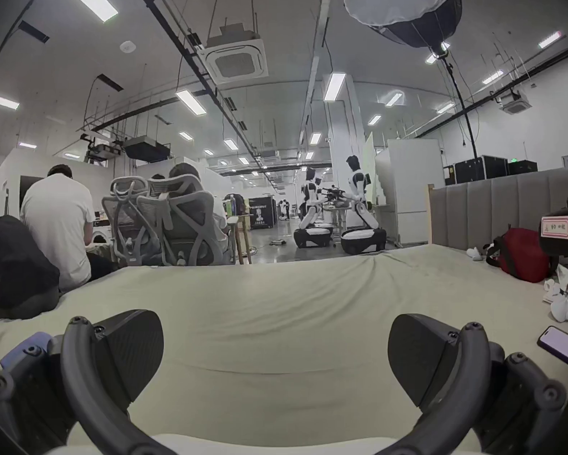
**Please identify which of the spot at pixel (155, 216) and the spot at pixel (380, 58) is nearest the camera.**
the spot at pixel (155, 216)

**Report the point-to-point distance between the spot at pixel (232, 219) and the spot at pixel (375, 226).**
2.36m

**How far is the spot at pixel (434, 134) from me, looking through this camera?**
6.17m

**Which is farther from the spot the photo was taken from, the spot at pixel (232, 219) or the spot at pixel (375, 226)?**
the spot at pixel (375, 226)

